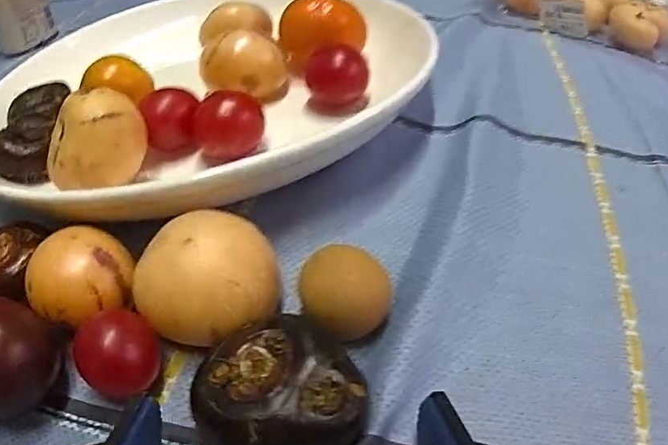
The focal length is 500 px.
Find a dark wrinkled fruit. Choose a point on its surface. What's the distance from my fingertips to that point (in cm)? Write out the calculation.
Where the fingertips would meet: at (291, 414), depth: about 12.9 cm
Dark wrinkled fruit: at (278, 388), depth: about 12.0 cm
Forward = object depth - fingertip depth = 12.0 - 12.9 = -0.9 cm
Right of the fingertips: about -0.3 cm
Down from the fingertips: about -0.9 cm
Straight-line distance = sqrt(forward^2 + right^2 + down^2) = sqrt((-0.9)^2 + (-0.3)^2 + (-0.9)^2) = 1.3 cm
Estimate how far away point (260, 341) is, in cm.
13.3
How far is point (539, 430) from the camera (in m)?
0.12
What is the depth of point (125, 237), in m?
0.19
